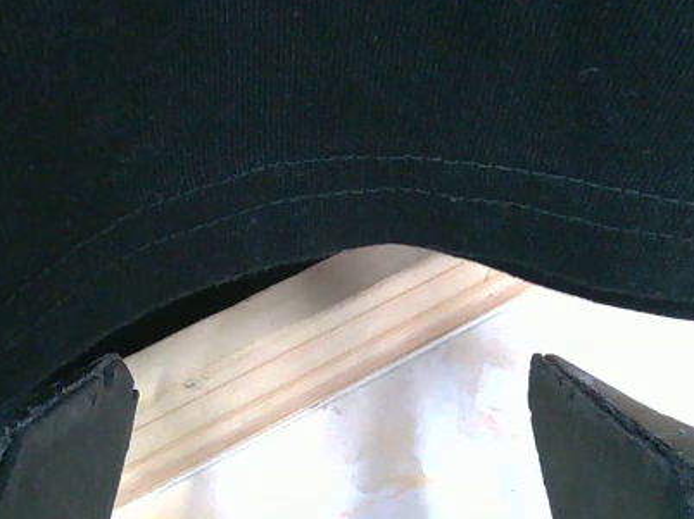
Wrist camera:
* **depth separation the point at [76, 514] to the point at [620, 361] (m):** 0.114
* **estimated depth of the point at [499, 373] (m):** 0.230
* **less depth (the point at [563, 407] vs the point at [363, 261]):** point at [563, 407]
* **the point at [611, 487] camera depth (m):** 0.104
